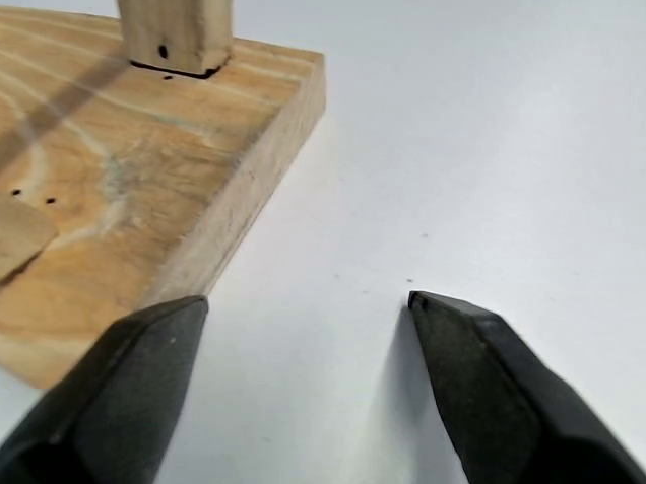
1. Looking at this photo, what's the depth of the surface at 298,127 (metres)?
Somewhere near 0.143 m.
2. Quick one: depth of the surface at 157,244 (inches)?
I'd say 3.6 in.
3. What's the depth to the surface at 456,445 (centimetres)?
Depth: 6.8 cm.
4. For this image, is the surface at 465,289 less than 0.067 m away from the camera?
no
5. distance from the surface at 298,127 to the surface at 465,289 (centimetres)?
The distance is about 9.8 cm.
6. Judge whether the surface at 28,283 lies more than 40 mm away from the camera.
yes
